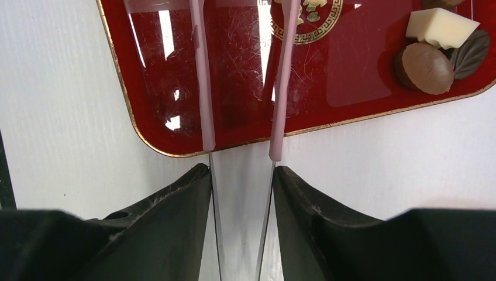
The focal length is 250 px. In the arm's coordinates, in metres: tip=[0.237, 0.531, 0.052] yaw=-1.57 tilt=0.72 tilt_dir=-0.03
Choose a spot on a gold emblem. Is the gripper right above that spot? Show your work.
Gold emblem: pixel (317, 20)
Spot straight below the gripper: (241, 157)
Gap right in the image: about 0.049 m
Gap up in the image: about 0.093 m
Image right, in the arm's axes = (cos(yaw), sin(yaw)) = (cos(-1.57), sin(-1.57)) = (0.001, -1.000)
Image up, in the arm's axes = (-sin(yaw), cos(yaw)) = (1.000, 0.001)
Move = gap right * image right + gap up * image up = 0.049 * (0.001, -1.000) + 0.093 * (1.000, 0.001) = (0.093, -0.049) m
New position = tip + move = (0.237, 0.531) + (0.093, -0.049) = (0.330, 0.482) m
Length of the move = sqrt(0.093^2 + (-0.049)^2) = 0.105 m
Lined up (within 0.02 m)? 0.105 >= 0.02, so no
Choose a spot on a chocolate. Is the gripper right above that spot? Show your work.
Chocolate: pixel (422, 64)
Spot straight below the gripper: (241, 157)
Gap right in the image: about 0.110 m
Gap up in the image: about 0.064 m
Image right, in the arm's axes = (cos(yaw), sin(yaw)) = (cos(-1.57), sin(-1.57)) = (0.001, -1.000)
Image up, in the arm's axes = (-sin(yaw), cos(yaw)) = (1.000, 0.001)
Move = gap right * image right + gap up * image up = 0.110 * (0.001, -1.000) + 0.064 * (1.000, 0.001) = (0.064, -0.110) m
New position = tip + move = (0.237, 0.531) + (0.064, -0.110) = (0.301, 0.421) m
Length of the move = sqrt(0.064^2 + (-0.110)^2) = 0.127 m
Lined up (within 0.02 m)? 0.127 >= 0.02, so no
